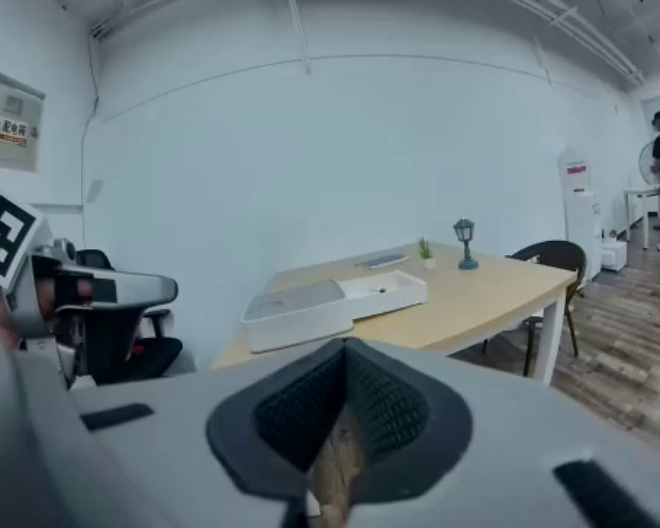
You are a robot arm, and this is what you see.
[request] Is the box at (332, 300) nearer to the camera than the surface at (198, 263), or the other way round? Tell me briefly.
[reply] The box at (332, 300) is in front.
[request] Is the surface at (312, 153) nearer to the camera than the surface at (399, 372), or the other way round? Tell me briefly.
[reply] The surface at (399, 372) is in front.
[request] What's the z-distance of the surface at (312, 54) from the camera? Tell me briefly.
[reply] About 1.15 m.
